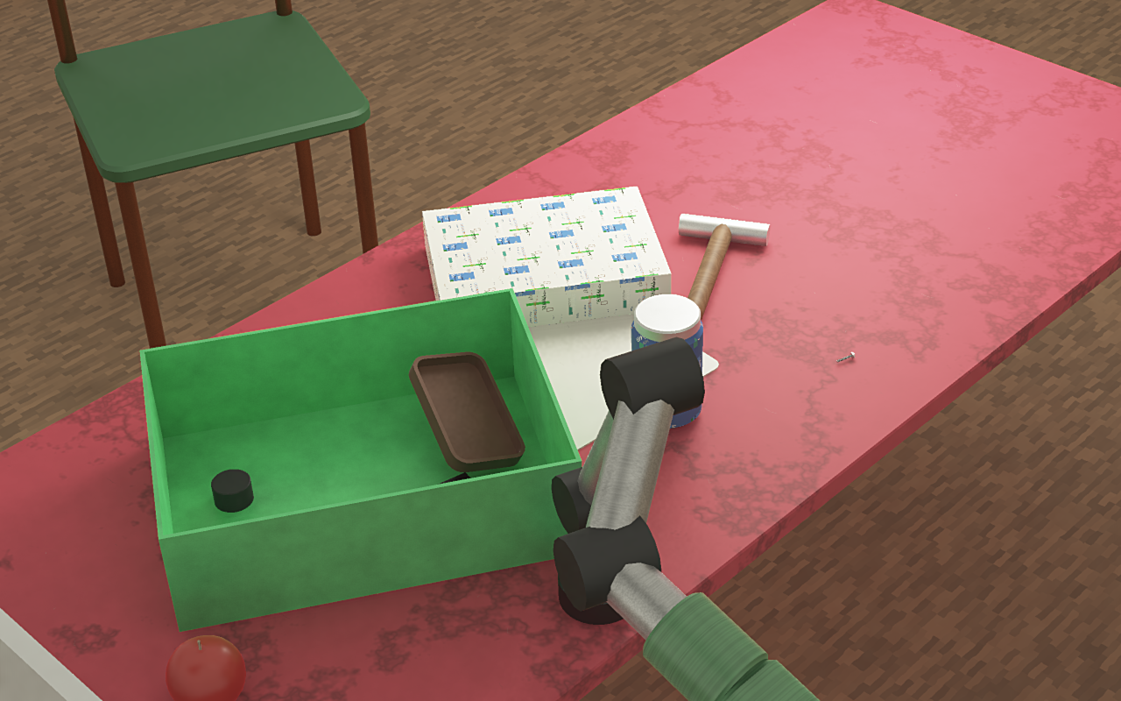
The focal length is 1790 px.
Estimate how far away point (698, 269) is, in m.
2.136
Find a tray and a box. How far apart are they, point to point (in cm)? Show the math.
Tray: pixel (466, 412), depth ~ 189.4 cm
Box: pixel (551, 254), depth ~ 211.4 cm
Gap in the image plane ~ 19.9 cm
Depth gap = 211.4 - 189.4 = 22.0 cm
Straight-line distance = sqrt(gap in the image plane**2 + depth gap**2) = sqrt(19.9**2 + 22.0**2) = 29.7 cm
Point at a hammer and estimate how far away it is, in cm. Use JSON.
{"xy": [717, 248], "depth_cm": 216.1}
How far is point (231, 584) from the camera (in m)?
1.690
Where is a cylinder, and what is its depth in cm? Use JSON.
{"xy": [232, 491], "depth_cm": 182.6}
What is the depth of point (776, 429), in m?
1.926
